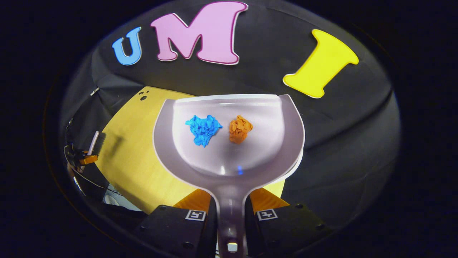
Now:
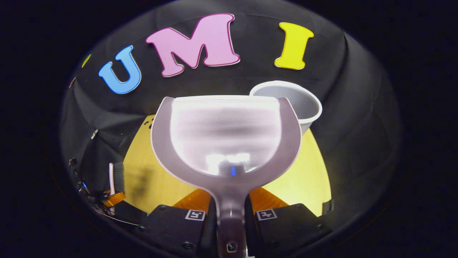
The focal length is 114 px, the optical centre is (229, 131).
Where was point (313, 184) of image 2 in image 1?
hidden
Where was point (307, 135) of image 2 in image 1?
hidden
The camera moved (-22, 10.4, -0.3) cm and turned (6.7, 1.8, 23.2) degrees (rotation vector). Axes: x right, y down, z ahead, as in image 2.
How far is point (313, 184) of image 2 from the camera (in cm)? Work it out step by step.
Match in image 1: hidden, so can't triangulate
Depth ≈ 31.8 cm
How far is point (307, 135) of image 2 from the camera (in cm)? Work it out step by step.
Match in image 1: hidden, so can't triangulate
Depth ≈ 48.3 cm
